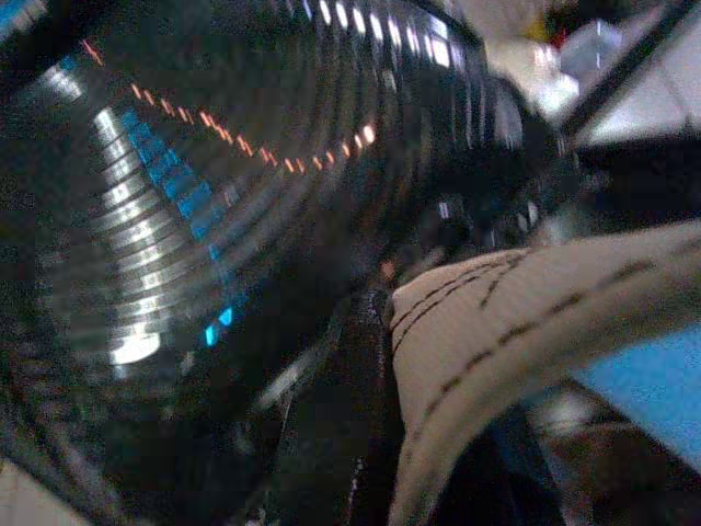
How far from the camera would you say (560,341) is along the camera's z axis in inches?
2.36

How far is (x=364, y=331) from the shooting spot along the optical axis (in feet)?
0.237

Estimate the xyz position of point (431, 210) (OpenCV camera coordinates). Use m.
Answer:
(0.060, -0.040, 0.350)

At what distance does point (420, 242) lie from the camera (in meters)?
0.352

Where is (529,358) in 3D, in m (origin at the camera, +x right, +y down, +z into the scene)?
(0.024, 0.013, 0.062)

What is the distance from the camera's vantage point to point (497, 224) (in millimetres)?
359

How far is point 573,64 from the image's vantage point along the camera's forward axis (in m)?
0.972

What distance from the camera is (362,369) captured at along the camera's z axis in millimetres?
65

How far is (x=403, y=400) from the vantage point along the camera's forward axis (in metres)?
0.062

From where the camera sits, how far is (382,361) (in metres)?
0.066

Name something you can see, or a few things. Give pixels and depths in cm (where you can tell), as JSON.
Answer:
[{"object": "thick hem", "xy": [525, 318], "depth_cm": 6.3}, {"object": "washer drum", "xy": [186, 207]}]
